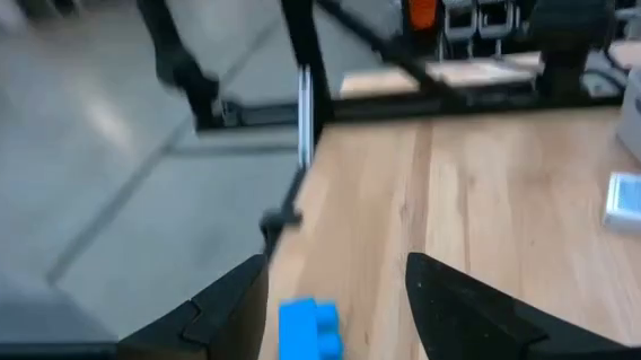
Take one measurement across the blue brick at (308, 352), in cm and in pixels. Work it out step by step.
Actual span ≈ 5.8 cm
Opposite edges: (279, 352), (342, 352)
Span in the image = 342 - 279 = 63 px
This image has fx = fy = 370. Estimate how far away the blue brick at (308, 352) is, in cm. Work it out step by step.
Depth = focal length · actual span / span in the image = 370 · 5.8 / 63 = 34.1 cm
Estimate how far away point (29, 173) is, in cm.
281.1
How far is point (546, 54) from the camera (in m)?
0.49
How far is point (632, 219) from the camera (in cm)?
36.2
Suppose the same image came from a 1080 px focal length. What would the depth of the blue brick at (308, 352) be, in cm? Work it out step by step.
Depth = focal length · actual span / span in the image = 1080 · 5.8 / 63 = 99.4 cm
